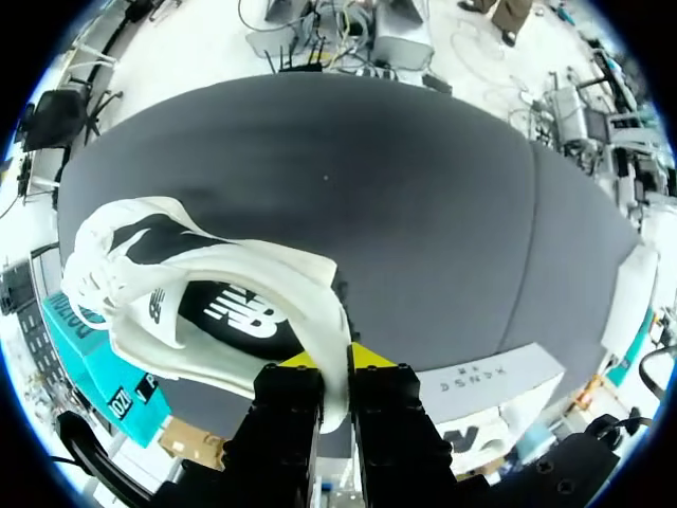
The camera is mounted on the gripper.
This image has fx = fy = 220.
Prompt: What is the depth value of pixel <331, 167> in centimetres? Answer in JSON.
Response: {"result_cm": 23.4}

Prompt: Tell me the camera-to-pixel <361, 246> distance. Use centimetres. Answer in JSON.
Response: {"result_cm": 25.4}

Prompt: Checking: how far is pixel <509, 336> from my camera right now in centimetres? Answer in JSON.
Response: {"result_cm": 28.6}

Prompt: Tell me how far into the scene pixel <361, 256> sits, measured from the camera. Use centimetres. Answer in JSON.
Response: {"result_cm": 25.7}

